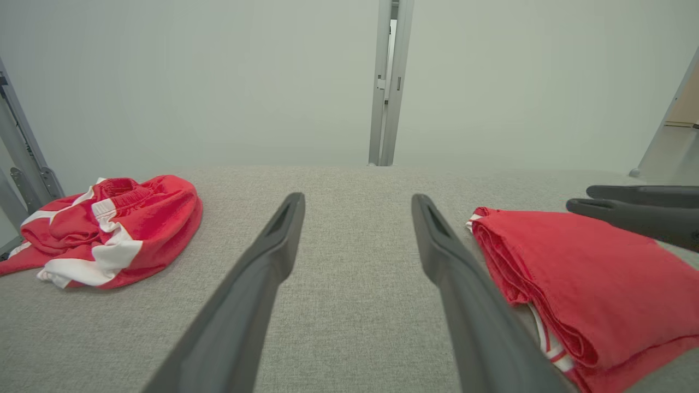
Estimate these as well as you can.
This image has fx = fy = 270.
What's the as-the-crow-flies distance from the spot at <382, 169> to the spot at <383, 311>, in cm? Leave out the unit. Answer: 30.6
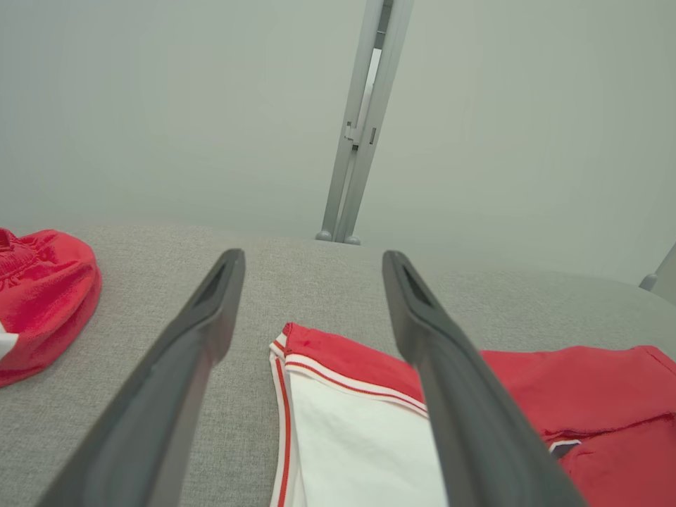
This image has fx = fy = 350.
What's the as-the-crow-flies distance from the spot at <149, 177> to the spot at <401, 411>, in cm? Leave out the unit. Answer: 72.0
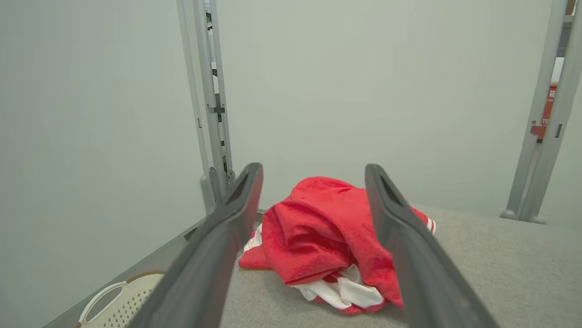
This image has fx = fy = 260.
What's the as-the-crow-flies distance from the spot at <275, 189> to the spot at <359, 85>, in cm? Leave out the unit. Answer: 51.5
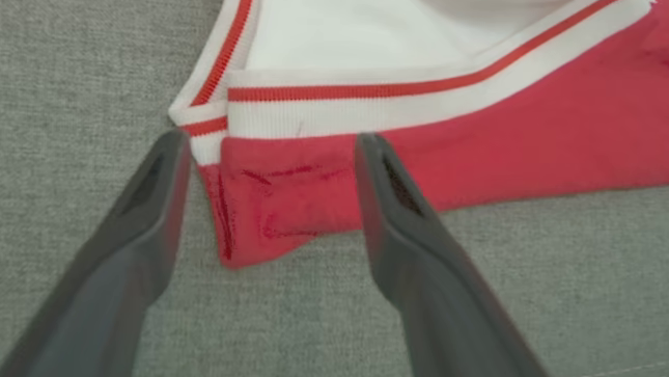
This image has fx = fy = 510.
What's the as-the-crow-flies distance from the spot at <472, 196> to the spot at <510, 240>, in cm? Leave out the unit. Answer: 2.1
